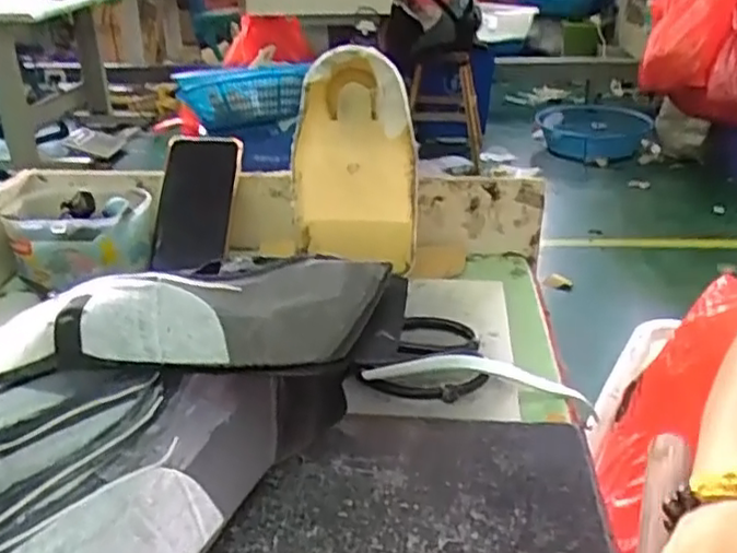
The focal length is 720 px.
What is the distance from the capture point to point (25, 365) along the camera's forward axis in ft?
1.194

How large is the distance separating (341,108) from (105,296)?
0.934 feet

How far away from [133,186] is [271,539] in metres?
0.438

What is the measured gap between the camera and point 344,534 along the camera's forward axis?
1.270 ft

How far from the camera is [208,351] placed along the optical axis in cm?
37.7

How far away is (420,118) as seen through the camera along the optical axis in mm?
2800

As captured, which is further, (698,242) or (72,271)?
(698,242)

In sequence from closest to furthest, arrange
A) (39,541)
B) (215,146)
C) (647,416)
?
(39,541)
(647,416)
(215,146)

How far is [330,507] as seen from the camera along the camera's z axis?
40.5 cm

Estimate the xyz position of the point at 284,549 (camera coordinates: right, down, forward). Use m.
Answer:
(-0.044, 0.144, 0.378)

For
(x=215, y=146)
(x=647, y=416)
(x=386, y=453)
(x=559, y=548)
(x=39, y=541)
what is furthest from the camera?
(x=215, y=146)

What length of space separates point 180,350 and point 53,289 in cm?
35.0

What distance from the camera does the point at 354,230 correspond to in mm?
629

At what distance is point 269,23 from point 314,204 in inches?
69.49

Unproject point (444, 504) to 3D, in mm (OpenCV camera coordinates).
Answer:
(43, 129, 405)

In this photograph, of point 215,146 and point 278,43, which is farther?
point 278,43

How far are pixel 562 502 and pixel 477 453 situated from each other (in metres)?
0.059

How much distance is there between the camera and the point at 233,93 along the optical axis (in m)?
2.038

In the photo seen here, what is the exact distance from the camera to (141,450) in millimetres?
353

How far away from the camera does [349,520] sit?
396 millimetres

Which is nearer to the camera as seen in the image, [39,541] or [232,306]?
[39,541]

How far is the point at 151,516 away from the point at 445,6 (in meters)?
2.284

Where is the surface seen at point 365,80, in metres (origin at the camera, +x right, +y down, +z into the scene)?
(-0.002, -0.160, 0.585)
